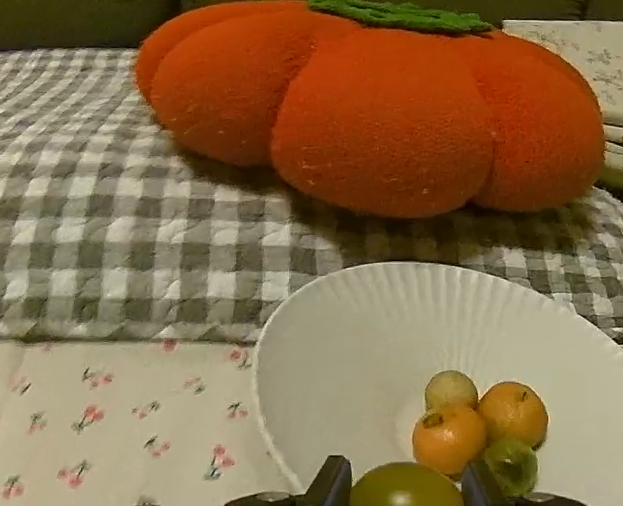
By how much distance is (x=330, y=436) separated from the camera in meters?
0.24

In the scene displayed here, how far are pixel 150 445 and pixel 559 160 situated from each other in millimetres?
284

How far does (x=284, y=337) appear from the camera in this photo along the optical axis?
268mm

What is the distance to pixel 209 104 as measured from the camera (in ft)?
1.08

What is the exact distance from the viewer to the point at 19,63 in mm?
634

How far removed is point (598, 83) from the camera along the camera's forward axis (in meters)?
0.55

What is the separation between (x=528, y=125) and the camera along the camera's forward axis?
1.089ft

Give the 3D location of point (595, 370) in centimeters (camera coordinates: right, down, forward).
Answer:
(15.4, 6.2, 28.8)

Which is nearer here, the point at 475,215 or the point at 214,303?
the point at 214,303

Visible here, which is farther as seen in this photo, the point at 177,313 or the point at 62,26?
the point at 62,26

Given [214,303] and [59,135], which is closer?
[214,303]

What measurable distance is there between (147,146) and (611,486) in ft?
1.16

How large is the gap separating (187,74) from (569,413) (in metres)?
0.29

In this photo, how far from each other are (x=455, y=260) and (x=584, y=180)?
0.11 m

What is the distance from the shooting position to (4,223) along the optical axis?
0.32m

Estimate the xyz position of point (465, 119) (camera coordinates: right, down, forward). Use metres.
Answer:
(0.084, -0.077, 0.319)

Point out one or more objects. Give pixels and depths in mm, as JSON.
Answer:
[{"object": "checked blanket", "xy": [20, 198], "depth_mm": 329}, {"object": "white ribbed plate", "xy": [335, 355], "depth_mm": 281}, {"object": "cherry-print cloth", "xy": [20, 434], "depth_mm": 253}, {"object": "pale yellowish fruit", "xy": [451, 391], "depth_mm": 269}, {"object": "orange pumpkin cushion", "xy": [367, 111], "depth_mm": 307}]

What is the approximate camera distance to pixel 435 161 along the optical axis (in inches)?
12.33
